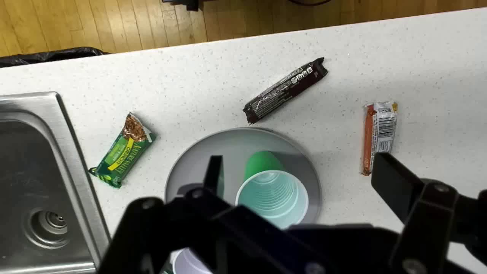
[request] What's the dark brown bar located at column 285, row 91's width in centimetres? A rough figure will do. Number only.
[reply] 3
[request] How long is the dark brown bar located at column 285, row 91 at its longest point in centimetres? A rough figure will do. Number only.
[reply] 13
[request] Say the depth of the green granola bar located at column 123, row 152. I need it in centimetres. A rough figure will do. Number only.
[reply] 43
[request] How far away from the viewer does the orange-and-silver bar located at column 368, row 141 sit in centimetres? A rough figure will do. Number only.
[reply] 44
